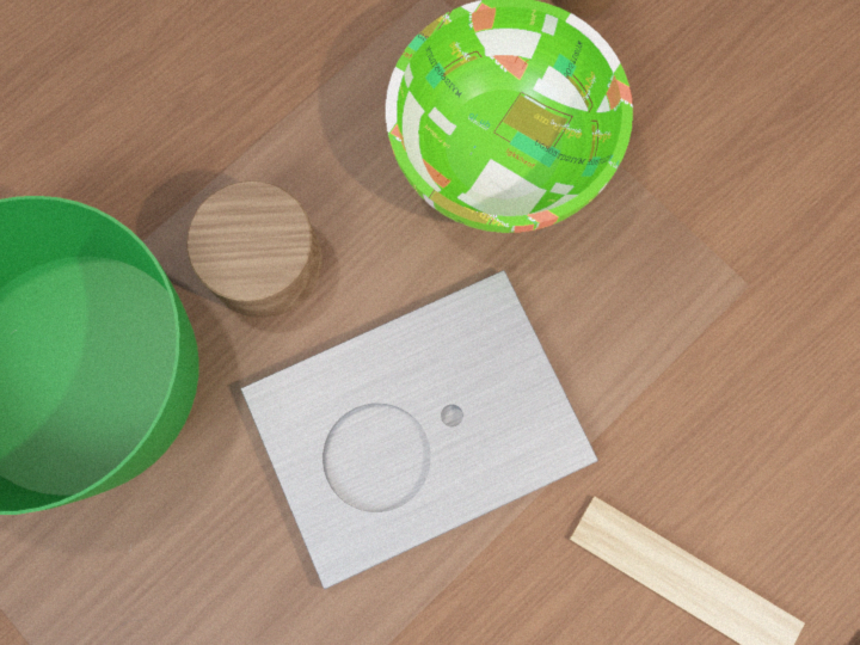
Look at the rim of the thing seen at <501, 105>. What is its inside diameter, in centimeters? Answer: 10.5
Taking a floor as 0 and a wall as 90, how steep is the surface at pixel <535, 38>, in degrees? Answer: 66
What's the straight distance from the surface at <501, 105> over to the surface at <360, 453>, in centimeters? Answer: 19.1
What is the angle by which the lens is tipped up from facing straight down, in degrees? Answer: 12
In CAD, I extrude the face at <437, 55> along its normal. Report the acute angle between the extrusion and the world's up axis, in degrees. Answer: 69
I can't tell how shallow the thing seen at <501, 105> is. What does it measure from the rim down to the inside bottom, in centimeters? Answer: 4.0
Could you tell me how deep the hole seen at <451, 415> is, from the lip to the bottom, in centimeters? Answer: 0.7
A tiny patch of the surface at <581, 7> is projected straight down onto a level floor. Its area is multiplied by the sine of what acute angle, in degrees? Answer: 0
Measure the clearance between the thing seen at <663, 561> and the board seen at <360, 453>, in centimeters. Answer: 1.4
